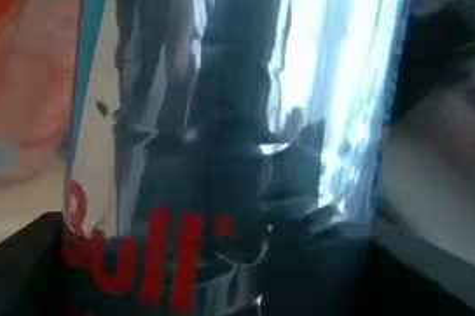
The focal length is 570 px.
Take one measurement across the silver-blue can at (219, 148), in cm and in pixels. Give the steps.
True span ≈ 4.7 cm
Edge pixels: (73, 134), (377, 164)
Span in the image = √((377 - 73)² + (164 - 134)²) = 305 px
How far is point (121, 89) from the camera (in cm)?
8.2
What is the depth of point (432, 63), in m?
2.545
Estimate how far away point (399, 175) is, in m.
2.249
